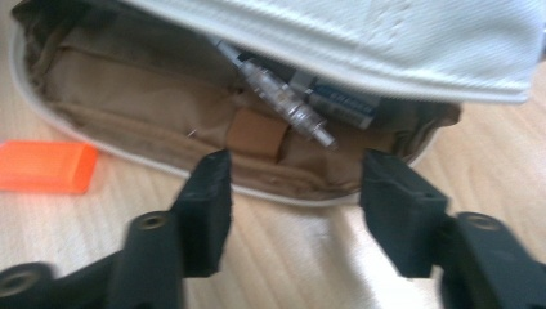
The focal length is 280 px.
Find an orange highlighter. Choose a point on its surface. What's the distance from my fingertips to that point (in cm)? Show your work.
Where the fingertips would meet: at (294, 170), depth ≈ 11.2 cm
Orange highlighter: at (44, 166), depth ≈ 13.0 cm
Ahead = object depth − fingertip depth = 13.0 − 11.2 = 1.8 cm
Right of the fingertips ≈ -11.6 cm
Down from the fingertips ≈ -0.1 cm
Straight-line distance = √(ahead² + right² + down²) = √(1.8² + (-11.6)² + (-0.1)²) = 11.7 cm
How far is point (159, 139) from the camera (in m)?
0.14
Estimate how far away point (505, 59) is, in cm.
8.1
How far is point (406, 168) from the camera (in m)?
0.09
